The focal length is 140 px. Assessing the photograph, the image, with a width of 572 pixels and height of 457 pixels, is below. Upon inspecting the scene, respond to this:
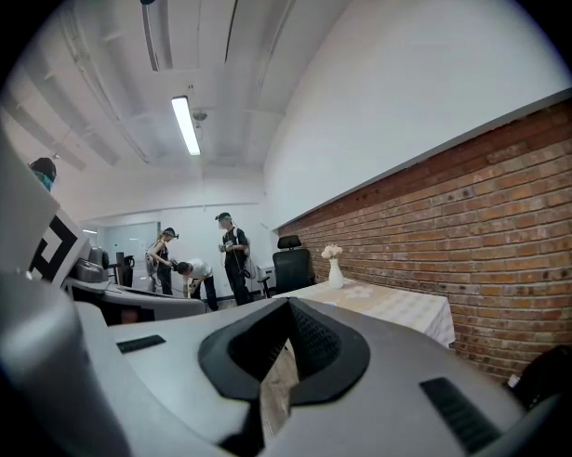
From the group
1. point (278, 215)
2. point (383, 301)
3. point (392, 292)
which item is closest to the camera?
point (383, 301)

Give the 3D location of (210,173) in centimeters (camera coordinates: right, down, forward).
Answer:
(-180.1, -132.1, 301.0)

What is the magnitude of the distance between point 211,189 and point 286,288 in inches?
106.96

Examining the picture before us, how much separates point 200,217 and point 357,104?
3263 millimetres

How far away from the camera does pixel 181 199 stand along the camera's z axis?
2729 millimetres

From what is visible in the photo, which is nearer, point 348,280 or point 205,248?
point 348,280

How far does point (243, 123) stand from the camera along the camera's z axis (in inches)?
82.55

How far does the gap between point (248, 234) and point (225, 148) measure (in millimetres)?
1990

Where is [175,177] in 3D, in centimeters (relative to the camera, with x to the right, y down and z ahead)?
(-258.5, -118.1, 269.5)

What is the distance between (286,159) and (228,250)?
167.5cm

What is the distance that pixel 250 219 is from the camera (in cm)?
322.4

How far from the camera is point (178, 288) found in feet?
8.169

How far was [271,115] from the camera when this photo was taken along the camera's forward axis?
1.944m

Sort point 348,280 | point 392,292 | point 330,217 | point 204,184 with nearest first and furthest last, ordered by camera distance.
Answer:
1. point 392,292
2. point 348,280
3. point 330,217
4. point 204,184

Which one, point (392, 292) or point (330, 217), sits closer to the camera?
point (392, 292)

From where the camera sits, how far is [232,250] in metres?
2.145

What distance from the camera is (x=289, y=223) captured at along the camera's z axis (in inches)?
98.48

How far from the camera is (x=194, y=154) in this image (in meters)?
2.169

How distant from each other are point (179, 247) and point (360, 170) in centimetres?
341.7

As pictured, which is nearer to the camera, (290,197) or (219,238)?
(290,197)

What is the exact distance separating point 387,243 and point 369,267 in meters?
0.253

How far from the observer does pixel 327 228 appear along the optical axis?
1.484 metres

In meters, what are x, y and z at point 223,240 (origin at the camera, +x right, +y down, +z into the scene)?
(-1.088, 0.203, 2.338)
